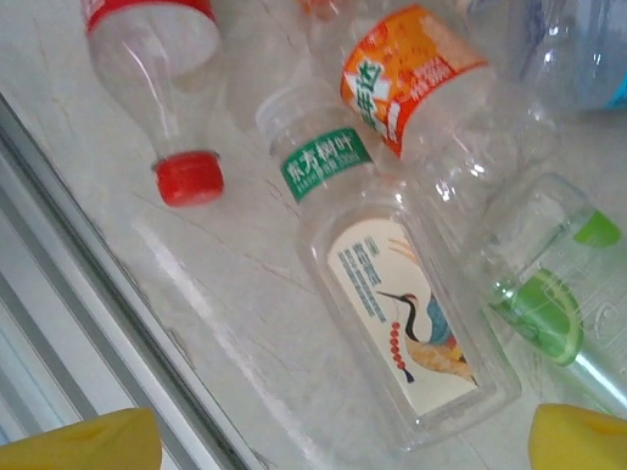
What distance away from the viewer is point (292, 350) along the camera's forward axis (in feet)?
0.811

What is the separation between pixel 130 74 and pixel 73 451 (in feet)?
0.638

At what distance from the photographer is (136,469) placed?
0.084 m

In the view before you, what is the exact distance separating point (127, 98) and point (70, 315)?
12.5cm

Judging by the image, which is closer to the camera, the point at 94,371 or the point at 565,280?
the point at 565,280

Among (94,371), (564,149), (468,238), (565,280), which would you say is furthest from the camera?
(94,371)

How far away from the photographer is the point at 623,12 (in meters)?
0.177

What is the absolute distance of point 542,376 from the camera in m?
0.226

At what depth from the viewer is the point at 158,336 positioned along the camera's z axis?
0.260m

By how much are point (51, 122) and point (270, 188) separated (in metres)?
0.137

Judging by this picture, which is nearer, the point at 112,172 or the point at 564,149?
the point at 564,149

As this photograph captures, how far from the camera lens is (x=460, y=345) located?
0.177m

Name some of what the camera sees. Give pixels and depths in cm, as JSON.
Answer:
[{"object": "green-labelled bottle", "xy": [608, 323], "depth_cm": 17.1}, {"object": "crane label", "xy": [408, 309], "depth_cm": 18.2}]

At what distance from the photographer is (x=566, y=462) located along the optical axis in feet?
0.250

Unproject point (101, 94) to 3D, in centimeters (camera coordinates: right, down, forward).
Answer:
(-12.1, -8.0, 28.0)

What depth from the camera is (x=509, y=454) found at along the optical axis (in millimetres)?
225

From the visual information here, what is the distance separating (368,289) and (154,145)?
12.3cm

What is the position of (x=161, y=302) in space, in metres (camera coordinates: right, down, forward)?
(-0.082, 0.037, 0.262)
